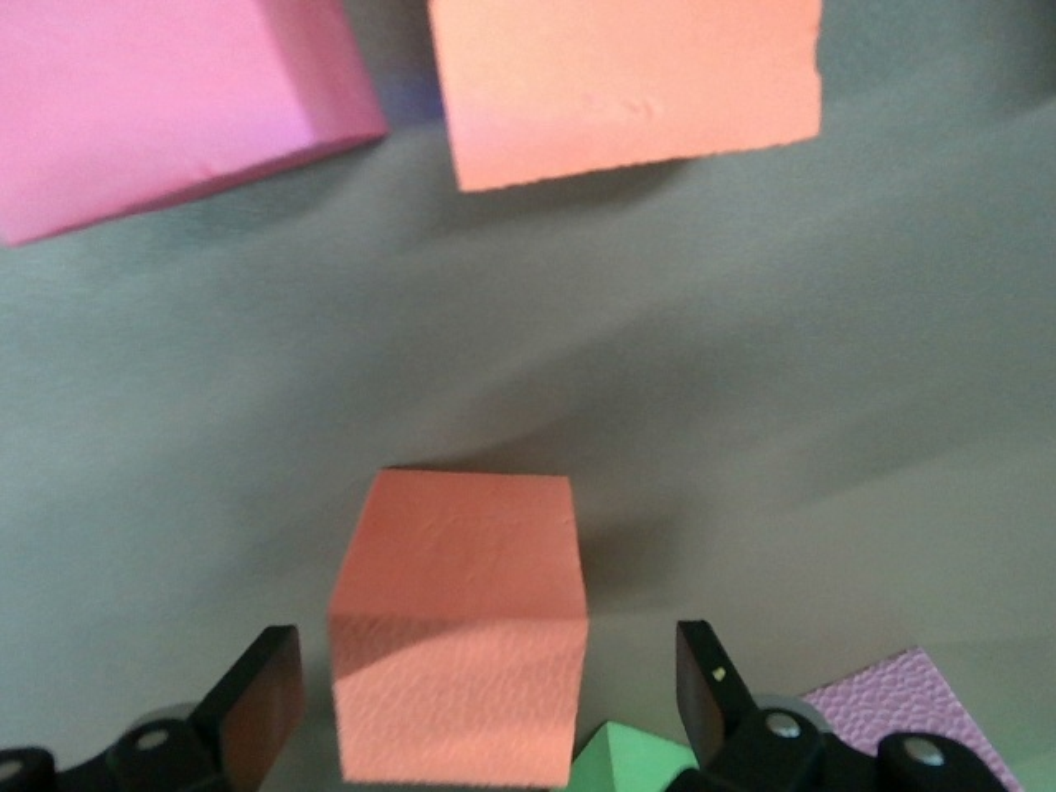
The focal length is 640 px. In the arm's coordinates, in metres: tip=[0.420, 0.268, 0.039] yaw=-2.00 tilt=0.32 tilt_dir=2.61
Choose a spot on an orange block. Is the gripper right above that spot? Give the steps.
Orange block: at (459, 601)
Where the gripper would land: (489, 631)
Error right in the image ≈ -0.005 m
Error up in the image ≈ 0.018 m
Image right, in the arm's axes = (cos(yaw), sin(yaw)) = (cos(-2.00), sin(-2.00)) = (-0.416, -0.909)
Image up, in the arm's axes = (-sin(yaw), cos(yaw)) = (0.909, -0.416)
Move = error right * image right + error up * image up = -0.005 * (-0.416, -0.909) + 0.018 * (0.909, -0.416) = (0.018, -0.003) m
New position = tip + move = (0.420, 0.268) + (0.018, -0.003) = (0.438, 0.265) m
Distance to move = sqrt(0.018^2 + (-0.003)^2) = 0.018 m
Lined up (within 0.02 m)? 0.018 < 0.02, so yes
